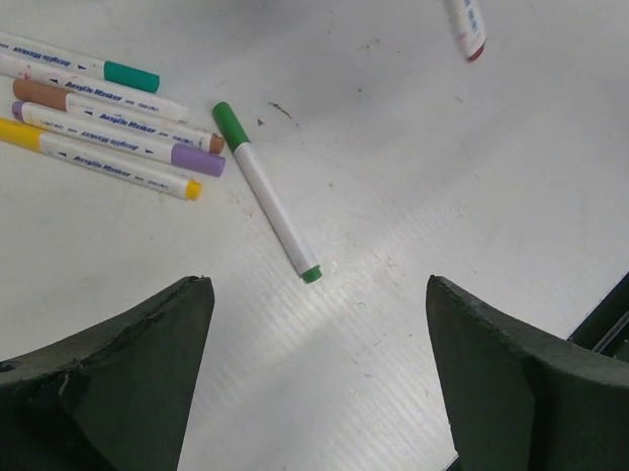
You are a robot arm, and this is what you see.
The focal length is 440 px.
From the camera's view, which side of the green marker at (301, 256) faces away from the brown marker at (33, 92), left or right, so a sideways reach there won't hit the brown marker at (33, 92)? right
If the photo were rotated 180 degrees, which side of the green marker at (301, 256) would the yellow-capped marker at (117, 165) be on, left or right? right
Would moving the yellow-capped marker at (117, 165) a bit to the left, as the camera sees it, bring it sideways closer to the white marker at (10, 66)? yes
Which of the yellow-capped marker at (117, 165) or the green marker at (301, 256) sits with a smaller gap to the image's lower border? the green marker
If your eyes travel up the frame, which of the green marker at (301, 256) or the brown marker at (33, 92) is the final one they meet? the brown marker
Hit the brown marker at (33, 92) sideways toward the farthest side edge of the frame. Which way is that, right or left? right
